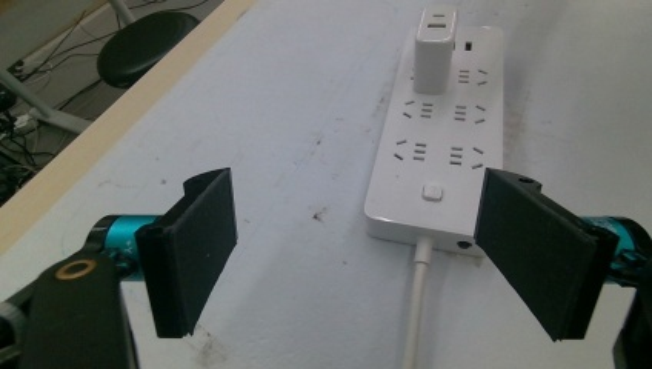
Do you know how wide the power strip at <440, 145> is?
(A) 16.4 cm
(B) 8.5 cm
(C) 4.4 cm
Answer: B
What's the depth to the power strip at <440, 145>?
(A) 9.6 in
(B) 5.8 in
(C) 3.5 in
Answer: A
